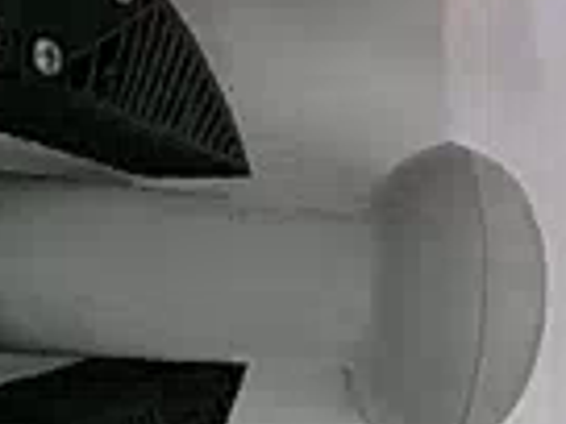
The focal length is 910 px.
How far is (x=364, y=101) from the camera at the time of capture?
0.820 feet

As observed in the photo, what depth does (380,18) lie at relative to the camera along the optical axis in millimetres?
256

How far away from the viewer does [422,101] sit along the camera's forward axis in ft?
0.851

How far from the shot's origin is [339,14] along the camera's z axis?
0.249 meters

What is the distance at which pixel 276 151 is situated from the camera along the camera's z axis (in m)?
0.236

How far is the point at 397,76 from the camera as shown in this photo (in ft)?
0.840

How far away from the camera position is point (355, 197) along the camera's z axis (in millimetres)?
246

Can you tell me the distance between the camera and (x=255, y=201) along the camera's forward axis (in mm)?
232

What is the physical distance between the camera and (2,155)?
0.216m
